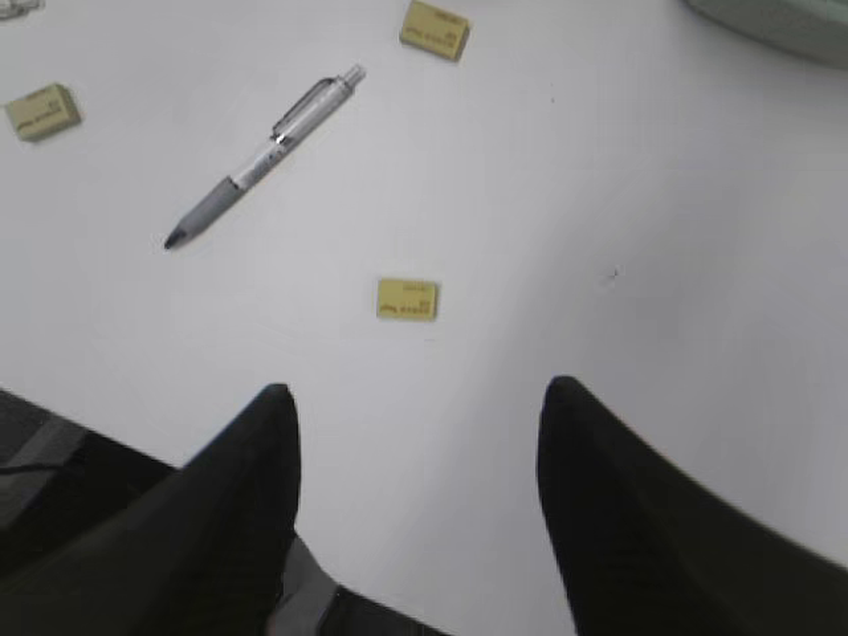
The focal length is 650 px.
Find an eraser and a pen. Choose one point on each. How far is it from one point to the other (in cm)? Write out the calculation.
Eraser: at (431, 29), depth: about 34.2 cm
Pen: at (327, 93), depth: about 34.6 cm
Gap in the image plane: about 6.3 cm
Depth gap = 34.6 - 34.2 = 0.4 cm
Straight-line distance = sqrt(gap in the image plane^2 + depth gap^2) = sqrt(6.3^2 + 0.4^2) = 6.3 cm
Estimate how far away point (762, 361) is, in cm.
36.2
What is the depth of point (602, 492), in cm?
8.8
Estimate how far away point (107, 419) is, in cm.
37.6
